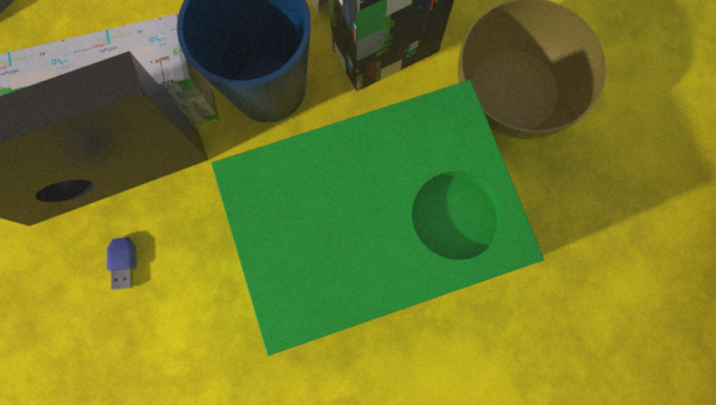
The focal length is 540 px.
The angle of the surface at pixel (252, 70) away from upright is 90°.
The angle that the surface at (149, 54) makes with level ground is 0°.
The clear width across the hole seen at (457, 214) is 0.046 m.
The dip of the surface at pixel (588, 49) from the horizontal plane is 82°.
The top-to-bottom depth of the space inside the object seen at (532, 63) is 0.038 m.
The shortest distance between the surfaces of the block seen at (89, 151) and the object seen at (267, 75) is 0.020 m.
